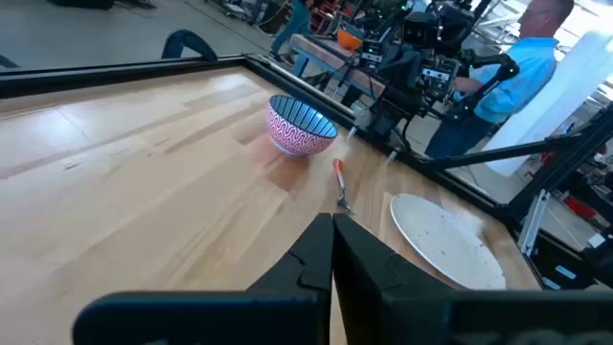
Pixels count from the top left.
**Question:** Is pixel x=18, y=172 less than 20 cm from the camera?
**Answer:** no

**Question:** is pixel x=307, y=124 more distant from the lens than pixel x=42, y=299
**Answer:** yes

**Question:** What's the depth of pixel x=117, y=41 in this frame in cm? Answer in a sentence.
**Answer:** Pixel x=117, y=41 sits about 253.5 cm away.

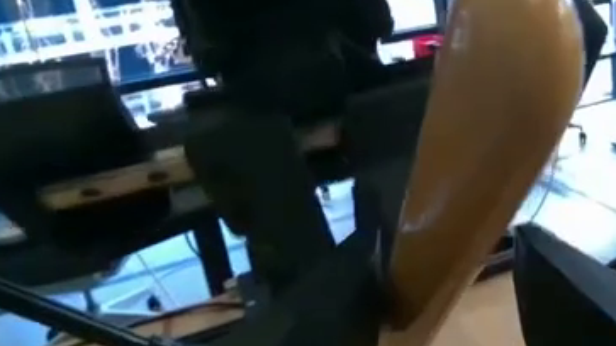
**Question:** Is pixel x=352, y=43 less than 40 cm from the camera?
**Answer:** yes

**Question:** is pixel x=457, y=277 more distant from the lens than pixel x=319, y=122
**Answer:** no

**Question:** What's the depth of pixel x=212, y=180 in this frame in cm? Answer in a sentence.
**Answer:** Pixel x=212, y=180 sits about 16.6 cm away.

